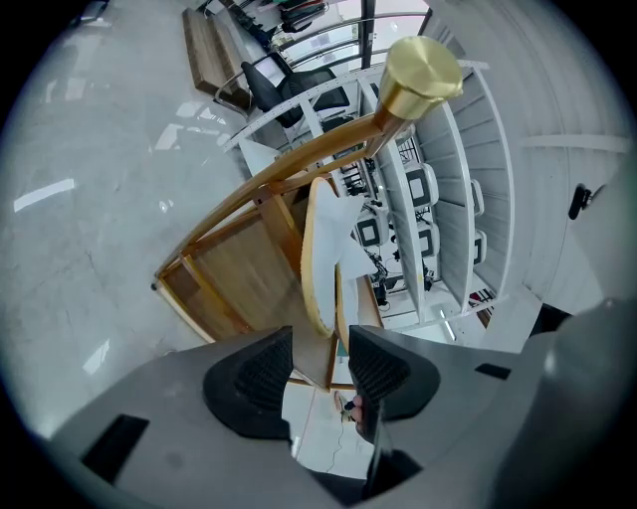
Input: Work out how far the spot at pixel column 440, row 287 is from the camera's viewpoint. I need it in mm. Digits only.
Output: 1459
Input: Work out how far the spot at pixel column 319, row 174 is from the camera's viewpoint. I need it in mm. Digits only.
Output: 311
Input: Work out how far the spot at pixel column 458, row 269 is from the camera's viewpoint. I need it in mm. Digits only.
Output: 1063
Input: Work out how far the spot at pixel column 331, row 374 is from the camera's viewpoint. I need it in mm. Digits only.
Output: 509
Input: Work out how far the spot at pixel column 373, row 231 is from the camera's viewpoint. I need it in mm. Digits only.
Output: 1095
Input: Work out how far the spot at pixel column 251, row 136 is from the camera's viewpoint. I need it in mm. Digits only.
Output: 1159
